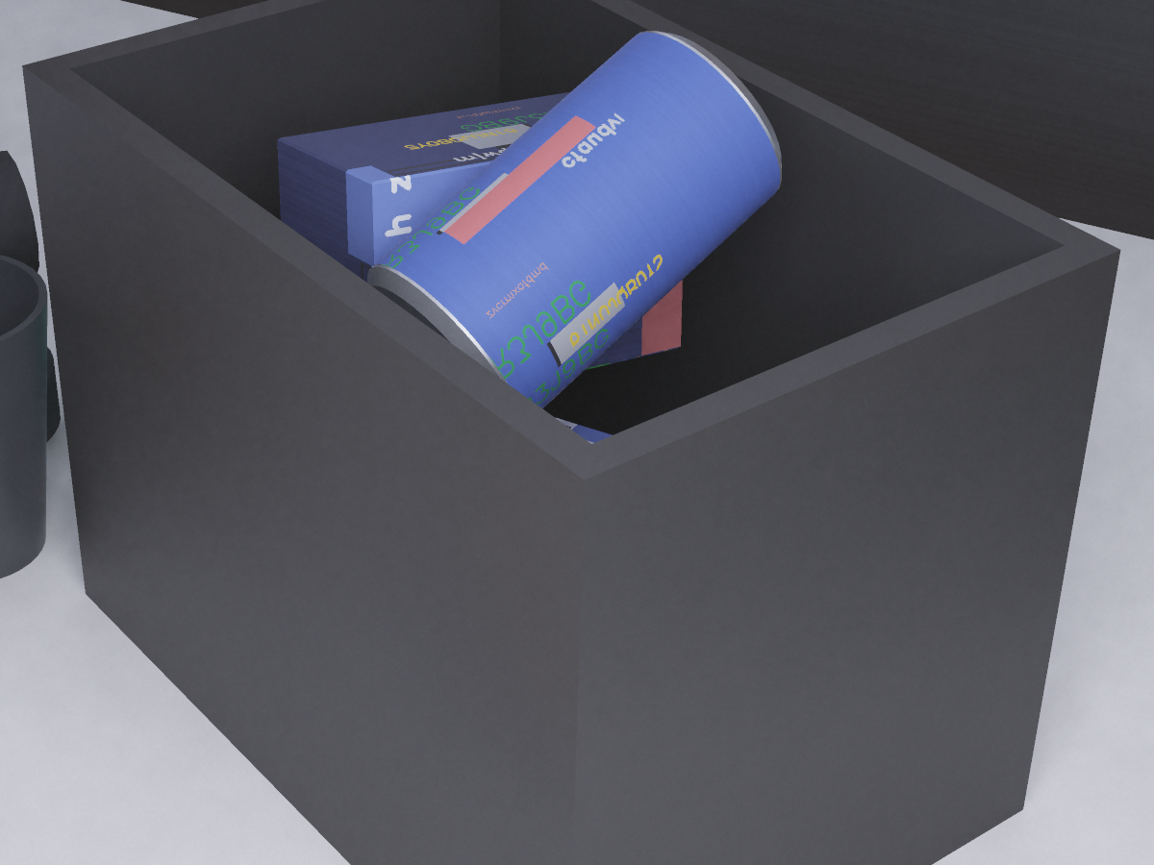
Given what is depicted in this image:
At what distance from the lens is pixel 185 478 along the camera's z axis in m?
0.765

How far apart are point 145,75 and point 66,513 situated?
8.68 inches

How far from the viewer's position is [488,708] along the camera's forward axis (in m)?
0.647

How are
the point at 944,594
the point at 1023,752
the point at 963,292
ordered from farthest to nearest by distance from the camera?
the point at 1023,752, the point at 944,594, the point at 963,292

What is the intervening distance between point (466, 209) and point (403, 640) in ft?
0.422

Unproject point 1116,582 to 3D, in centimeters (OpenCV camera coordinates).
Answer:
(21.2, 5.9, 90.2)

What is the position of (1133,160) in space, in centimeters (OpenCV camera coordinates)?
(29.3, -14.3, 120.8)

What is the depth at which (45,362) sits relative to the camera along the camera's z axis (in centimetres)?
86.2

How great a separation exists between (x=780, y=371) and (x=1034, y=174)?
0.667 meters

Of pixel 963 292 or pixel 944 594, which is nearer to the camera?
pixel 963 292

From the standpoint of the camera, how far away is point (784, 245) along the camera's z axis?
776 millimetres

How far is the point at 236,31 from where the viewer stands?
2.603ft

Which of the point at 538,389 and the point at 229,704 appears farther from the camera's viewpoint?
the point at 229,704

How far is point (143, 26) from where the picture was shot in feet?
4.361

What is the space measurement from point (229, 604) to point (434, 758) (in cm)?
12.0

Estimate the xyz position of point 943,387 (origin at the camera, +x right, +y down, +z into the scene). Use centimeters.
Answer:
(10.3, -1.3, 64.6)

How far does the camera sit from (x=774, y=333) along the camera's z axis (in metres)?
0.796

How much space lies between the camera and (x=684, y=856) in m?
0.671

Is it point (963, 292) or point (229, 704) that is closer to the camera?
point (963, 292)

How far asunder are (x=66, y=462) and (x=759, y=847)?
0.390m

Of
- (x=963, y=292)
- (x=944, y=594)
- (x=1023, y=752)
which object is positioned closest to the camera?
(x=963, y=292)

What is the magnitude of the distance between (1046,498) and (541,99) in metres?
0.227

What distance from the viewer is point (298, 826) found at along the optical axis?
2.549ft
